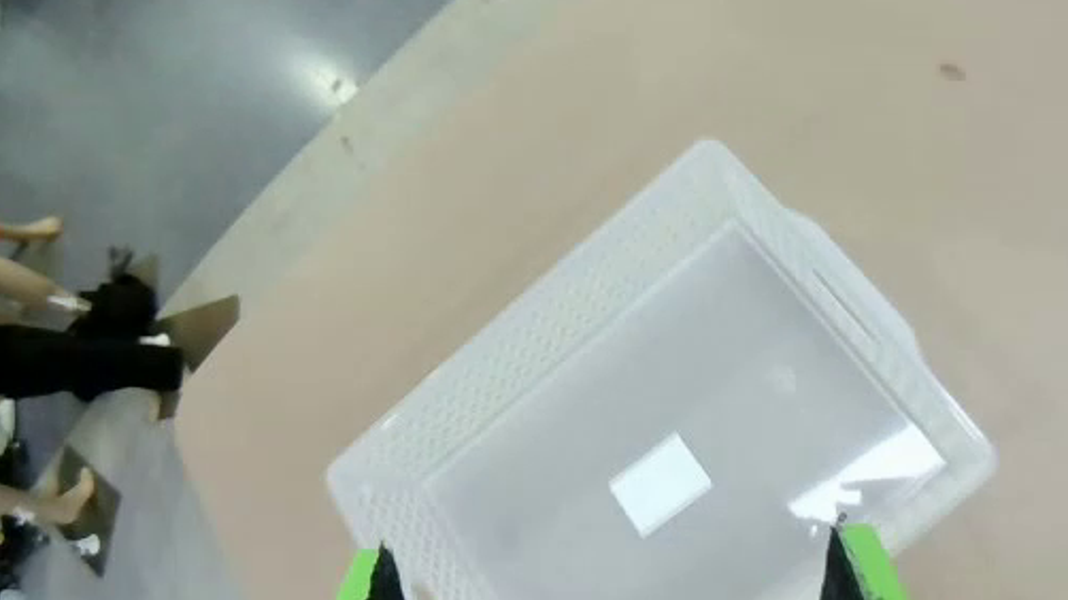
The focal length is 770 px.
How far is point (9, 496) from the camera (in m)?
1.530
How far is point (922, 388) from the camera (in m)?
0.321
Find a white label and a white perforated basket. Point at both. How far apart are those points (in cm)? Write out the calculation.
White label: pixel (669, 479), depth ≈ 42.4 cm
White perforated basket: pixel (607, 490), depth ≈ 43.5 cm
Gap across the image ≈ 3.5 cm
Depth gap = 43.5 - 42.4 = 1.1 cm
Total distance = √(gap across the image² + depth gap²) = √(3.5² + 1.1²) = 3.7 cm
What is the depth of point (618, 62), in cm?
48.8
